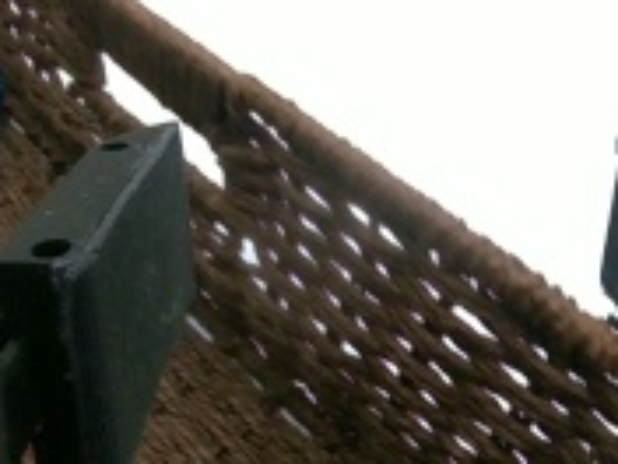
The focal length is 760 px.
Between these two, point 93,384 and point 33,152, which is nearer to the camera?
point 93,384

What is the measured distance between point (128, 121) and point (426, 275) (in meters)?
0.145

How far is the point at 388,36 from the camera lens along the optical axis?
44.3cm

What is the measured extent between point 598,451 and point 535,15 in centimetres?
36.7

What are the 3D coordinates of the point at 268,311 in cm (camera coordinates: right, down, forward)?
(-1.3, 2.5, 24.4)

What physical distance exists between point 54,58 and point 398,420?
19.3 cm

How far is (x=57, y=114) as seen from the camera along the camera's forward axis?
311mm

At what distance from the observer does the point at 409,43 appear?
0.440 m

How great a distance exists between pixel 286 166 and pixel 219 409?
3.89 inches

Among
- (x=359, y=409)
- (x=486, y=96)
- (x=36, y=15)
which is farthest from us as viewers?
(x=486, y=96)

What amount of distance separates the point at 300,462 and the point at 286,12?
0.955 feet

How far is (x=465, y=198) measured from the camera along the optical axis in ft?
1.151

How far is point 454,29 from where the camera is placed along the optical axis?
0.453 meters

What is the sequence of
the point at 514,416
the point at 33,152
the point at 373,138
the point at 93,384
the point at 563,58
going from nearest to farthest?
the point at 93,384 → the point at 514,416 → the point at 33,152 → the point at 373,138 → the point at 563,58

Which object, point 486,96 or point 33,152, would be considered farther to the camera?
point 486,96

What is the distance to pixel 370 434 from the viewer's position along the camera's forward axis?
0.231 meters

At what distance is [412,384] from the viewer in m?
0.203

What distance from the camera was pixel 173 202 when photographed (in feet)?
0.349

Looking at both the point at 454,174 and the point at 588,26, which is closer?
the point at 454,174

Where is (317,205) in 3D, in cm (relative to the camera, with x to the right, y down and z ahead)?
(0.3, -0.7, 20.8)

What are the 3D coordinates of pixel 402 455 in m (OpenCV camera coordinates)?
(0.028, 0.066, 0.222)

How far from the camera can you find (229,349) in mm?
279

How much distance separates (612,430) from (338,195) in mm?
87
